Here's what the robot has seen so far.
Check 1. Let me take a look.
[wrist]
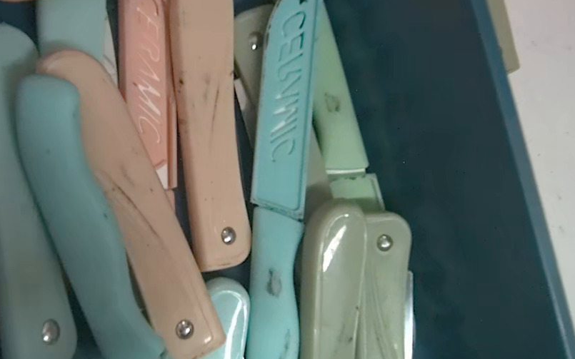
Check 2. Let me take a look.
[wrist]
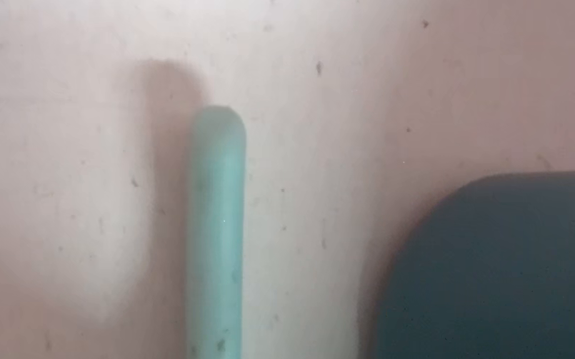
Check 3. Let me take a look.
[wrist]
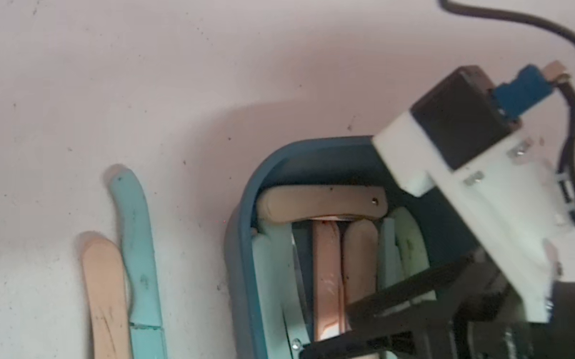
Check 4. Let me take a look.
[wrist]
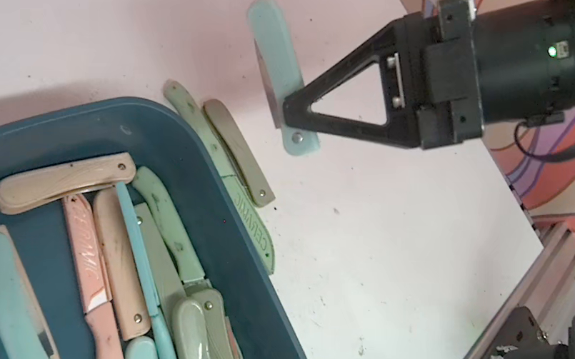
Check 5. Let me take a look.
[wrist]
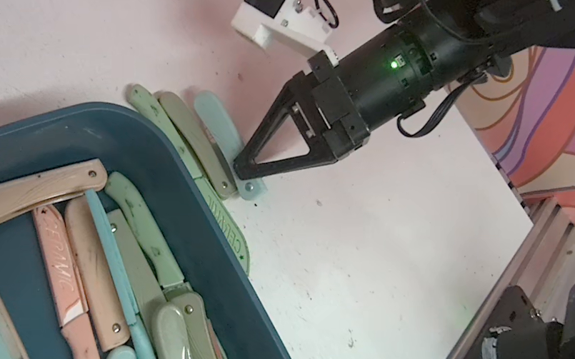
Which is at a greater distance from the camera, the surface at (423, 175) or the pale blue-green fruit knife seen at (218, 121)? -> The surface at (423, 175)
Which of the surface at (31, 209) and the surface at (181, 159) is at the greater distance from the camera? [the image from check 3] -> The surface at (181, 159)
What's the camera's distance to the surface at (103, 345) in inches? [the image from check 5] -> 11.0 inches
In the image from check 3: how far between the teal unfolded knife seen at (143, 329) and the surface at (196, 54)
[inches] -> 6.8 inches
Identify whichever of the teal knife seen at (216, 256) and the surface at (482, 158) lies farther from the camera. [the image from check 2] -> The surface at (482, 158)
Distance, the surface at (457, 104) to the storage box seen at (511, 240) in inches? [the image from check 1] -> 1.6 inches
